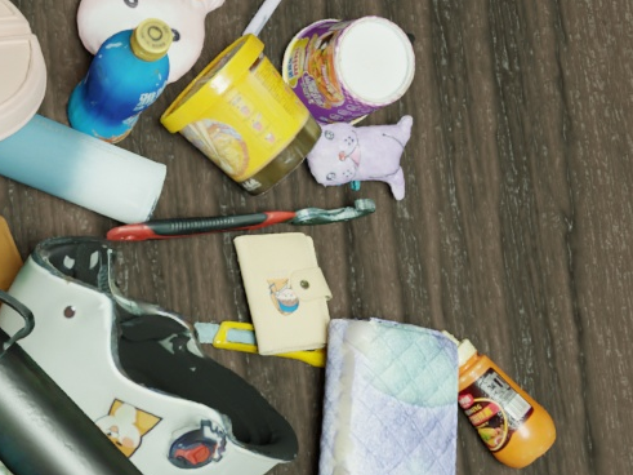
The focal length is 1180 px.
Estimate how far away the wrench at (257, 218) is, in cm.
109.7
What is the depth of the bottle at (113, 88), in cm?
101.5
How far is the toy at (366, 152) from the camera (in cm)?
115.6
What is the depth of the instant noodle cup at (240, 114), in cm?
110.5
